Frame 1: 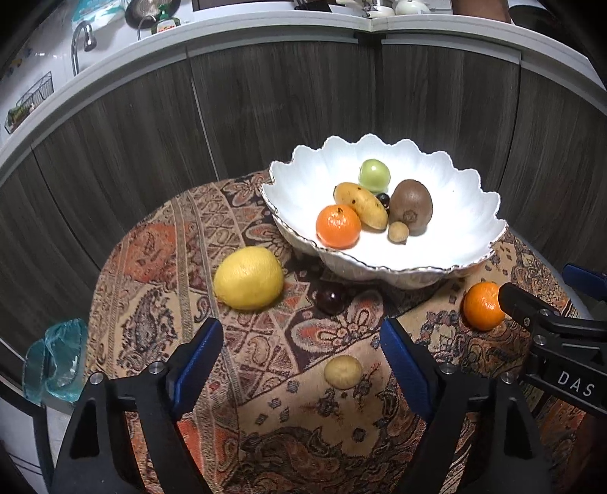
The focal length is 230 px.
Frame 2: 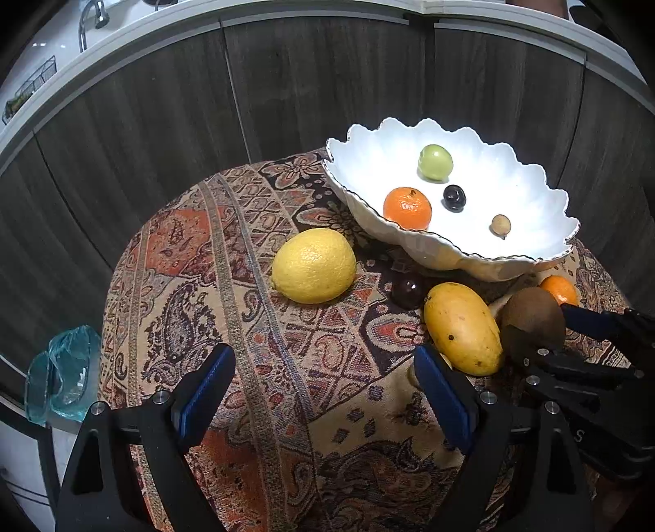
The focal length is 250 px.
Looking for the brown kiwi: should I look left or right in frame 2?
right
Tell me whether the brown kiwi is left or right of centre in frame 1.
right
